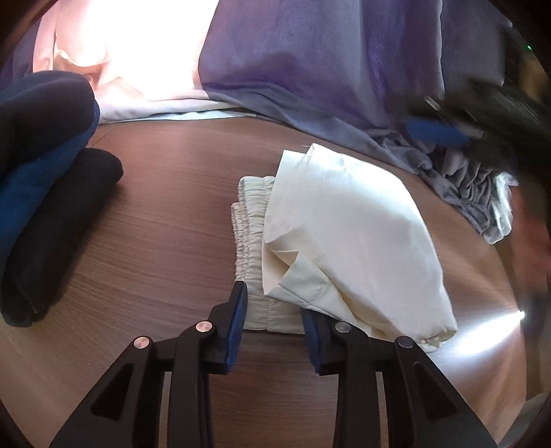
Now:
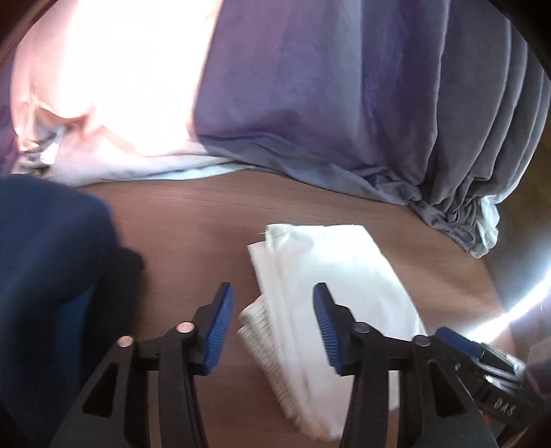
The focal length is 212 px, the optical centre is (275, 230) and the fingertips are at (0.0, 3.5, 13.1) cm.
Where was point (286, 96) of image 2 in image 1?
[283, 40]
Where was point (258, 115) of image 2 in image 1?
[257, 59]
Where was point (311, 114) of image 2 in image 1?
[309, 59]
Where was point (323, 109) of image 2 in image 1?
[320, 53]
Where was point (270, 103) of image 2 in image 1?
[268, 46]
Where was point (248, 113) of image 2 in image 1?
[247, 57]
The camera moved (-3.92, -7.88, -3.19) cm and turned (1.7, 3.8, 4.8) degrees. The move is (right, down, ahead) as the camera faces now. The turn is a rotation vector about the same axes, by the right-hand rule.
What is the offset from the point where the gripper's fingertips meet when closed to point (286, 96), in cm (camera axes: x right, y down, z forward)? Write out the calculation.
Same point in image 1: (283, 40)
Lens distortion: too large to triangulate
Estimated depth ~ 25.0 cm
Right of the camera ~ 1.5 cm
Down from the camera ~ -18.4 cm
From the fingertips = (right, down, depth) - fingertips = (1.5, -18.4, 25.0) - (0.0, 3.5, 13.1) = (1.5, -21.9, 11.9) cm
Would the fingertips close on that exact spot? no
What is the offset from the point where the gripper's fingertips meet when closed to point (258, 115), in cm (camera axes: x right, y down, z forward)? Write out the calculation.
Same point in image 1: (257, 59)
Lens distortion: too large to triangulate
Estimated depth ~ 28.3 cm
Right of the camera ~ -2.5 cm
Down from the camera ~ -17.2 cm
From the fingertips = (right, down, depth) - fingertips = (-2.5, -17.2, 28.3) - (0.0, 3.5, 13.1) = (-2.5, -20.7, 15.2) cm
Would the fingertips close on that exact spot? no
